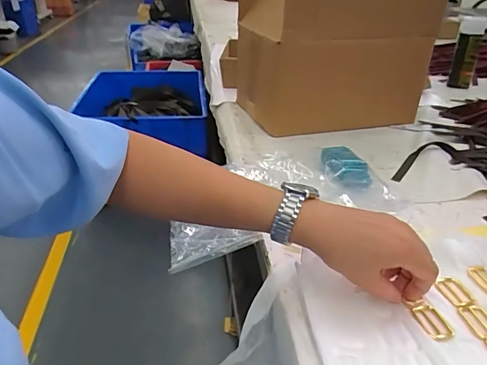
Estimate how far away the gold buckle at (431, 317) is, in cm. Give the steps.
Edges: (412, 302), (447, 340)
Actual size ~ 5.6 cm
Size in the image = sqrt((447 - 412)**2 + (340 - 302)**2) = 52 px
Focal length ~ 420 px
Depth = focal length * actual size / size in the image = 420 * 5.6 / 52 = 45.2 cm
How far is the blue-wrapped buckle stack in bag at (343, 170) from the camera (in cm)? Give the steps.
Edges: (321, 149), (370, 184)
Actual size ~ 10.5 cm
Size in the image = sqrt((370 - 321)**2 + (184 - 149)**2) = 60 px
Depth = focal length * actual size / size in the image = 420 * 10.5 / 60 = 73.5 cm
